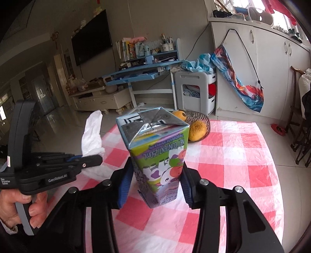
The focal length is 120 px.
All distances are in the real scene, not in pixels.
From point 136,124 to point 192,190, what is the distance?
0.060 m

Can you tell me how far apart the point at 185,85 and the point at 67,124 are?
2.133 m

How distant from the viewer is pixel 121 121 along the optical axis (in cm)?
9.0

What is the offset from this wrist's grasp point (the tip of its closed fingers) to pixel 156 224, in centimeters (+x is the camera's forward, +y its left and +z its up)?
(1.9, -0.1, -11.3)

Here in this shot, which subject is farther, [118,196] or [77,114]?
[77,114]

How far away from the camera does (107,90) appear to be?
1473mm

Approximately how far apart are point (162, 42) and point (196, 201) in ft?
4.819

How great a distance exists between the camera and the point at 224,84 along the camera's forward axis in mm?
907

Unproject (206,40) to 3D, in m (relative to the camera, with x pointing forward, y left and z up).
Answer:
(0.904, -0.534, 0.939)

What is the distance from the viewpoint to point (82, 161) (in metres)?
0.148

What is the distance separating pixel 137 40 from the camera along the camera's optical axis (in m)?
1.158

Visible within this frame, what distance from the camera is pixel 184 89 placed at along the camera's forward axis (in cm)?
114.2

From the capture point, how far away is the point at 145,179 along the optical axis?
86 millimetres

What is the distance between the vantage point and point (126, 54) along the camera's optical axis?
4.024 feet

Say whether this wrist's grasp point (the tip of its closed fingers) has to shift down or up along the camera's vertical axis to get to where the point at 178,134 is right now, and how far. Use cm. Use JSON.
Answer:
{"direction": "up", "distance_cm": 3.4}

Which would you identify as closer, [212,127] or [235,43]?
[212,127]

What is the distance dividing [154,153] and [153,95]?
1.627 meters

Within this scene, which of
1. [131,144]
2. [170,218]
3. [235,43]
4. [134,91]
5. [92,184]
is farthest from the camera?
[134,91]

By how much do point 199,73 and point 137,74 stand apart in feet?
1.815

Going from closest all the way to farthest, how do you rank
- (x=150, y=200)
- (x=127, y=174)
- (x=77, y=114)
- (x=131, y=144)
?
1. (x=131, y=144)
2. (x=127, y=174)
3. (x=150, y=200)
4. (x=77, y=114)

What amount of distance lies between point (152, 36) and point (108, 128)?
4.094ft

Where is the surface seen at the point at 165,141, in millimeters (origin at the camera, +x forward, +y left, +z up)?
(71, -6, -6)

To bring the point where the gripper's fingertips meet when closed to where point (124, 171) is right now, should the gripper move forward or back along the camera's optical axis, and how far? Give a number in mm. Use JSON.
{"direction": "back", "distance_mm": 37}

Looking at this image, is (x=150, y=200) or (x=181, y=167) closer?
(x=181, y=167)

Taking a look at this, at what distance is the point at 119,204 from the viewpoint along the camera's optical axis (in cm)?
6.4

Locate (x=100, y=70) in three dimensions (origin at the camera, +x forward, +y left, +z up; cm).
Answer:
(177.9, 97.3, 107.7)

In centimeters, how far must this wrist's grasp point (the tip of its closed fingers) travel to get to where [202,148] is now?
18.0
